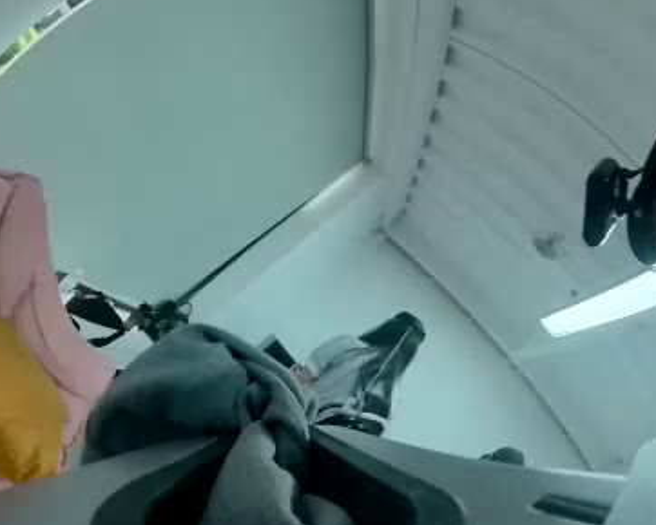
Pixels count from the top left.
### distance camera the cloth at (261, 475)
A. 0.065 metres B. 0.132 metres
A

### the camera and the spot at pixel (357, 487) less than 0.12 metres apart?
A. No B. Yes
B

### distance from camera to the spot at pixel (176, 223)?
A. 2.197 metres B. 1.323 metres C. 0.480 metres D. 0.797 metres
B

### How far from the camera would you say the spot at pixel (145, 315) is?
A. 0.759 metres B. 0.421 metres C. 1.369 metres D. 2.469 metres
C

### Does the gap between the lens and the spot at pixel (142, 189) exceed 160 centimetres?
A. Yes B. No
B

